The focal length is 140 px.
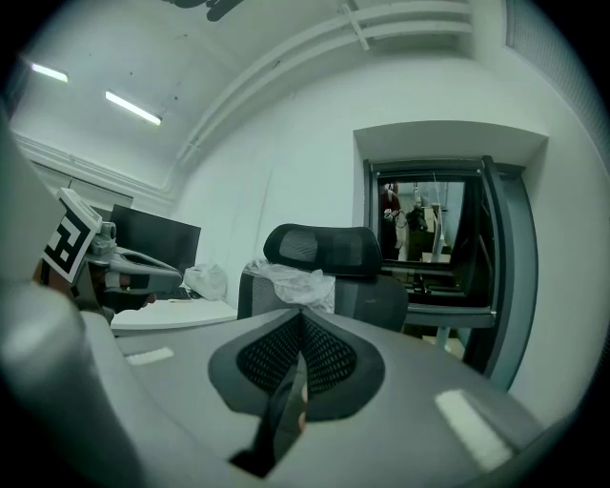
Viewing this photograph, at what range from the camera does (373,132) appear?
0.616 m

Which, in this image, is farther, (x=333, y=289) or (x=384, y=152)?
(x=384, y=152)

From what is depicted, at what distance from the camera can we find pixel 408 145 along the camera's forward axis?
2.024ft

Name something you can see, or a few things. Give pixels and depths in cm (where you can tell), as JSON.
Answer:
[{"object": "chair", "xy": [319, 251], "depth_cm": 46.0}, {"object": "dark doorway", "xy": [434, 238]}, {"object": "dark strap", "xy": [279, 412]}]

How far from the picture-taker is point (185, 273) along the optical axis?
779mm

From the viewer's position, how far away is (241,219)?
101.8cm

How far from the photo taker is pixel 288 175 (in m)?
0.839

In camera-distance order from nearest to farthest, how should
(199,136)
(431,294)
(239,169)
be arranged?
(431,294) → (239,169) → (199,136)

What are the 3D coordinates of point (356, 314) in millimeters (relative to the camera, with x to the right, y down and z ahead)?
(139, 195, 344)

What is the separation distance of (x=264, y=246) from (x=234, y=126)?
2.566 m

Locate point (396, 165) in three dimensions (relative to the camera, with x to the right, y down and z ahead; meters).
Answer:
(0.567, -0.461, 0.747)

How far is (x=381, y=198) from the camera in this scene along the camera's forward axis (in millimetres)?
793

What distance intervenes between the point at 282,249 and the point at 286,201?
410 millimetres

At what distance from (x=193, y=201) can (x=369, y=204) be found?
8.182 feet

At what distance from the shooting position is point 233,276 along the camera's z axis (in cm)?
92.8

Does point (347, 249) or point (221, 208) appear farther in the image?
point (221, 208)

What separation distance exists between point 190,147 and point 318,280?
349.4cm

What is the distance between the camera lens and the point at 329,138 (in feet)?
2.396
